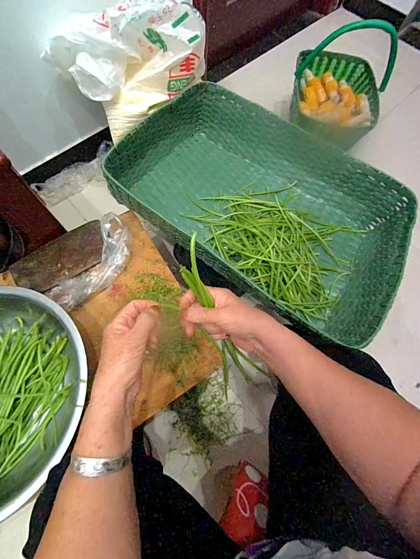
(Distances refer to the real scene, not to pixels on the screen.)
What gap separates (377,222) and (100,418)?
75.6cm

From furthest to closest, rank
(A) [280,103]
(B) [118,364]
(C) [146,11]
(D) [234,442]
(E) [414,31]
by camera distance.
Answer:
(E) [414,31]
(A) [280,103]
(D) [234,442]
(C) [146,11]
(B) [118,364]

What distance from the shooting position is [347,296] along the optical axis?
63.8 centimetres

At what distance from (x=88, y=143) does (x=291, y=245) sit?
2.542ft

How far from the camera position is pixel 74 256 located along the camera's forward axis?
581 mm

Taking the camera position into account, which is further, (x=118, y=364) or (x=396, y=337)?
(x=396, y=337)

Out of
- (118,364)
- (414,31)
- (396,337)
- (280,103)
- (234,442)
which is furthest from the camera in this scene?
(414,31)

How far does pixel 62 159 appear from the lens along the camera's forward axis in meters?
0.86

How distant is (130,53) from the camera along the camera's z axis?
58.8 cm

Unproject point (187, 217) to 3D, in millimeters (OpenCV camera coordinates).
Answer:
(-60, -163, 671)

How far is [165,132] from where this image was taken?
2.228 ft

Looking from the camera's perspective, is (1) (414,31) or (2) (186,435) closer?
(2) (186,435)

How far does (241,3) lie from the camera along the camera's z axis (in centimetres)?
98.2

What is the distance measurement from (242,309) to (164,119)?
1.841 feet

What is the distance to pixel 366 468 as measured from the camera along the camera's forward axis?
30.4cm

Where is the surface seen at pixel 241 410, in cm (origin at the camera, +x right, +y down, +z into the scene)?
(8.1, 34.4, 76.9)

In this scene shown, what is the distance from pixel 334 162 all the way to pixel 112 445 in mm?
749

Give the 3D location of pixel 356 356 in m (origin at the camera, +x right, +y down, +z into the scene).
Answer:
(0.226, 0.116, 0.443)

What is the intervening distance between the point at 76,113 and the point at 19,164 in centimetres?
24.1

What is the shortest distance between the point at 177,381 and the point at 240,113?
27.31 inches

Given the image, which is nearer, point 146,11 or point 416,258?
point 146,11

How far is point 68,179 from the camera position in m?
0.89

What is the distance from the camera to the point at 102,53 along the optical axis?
583 mm
